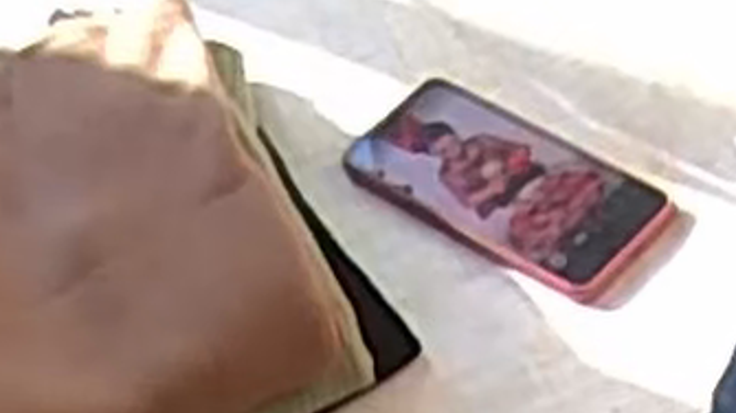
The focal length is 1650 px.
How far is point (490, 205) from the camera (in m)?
0.83
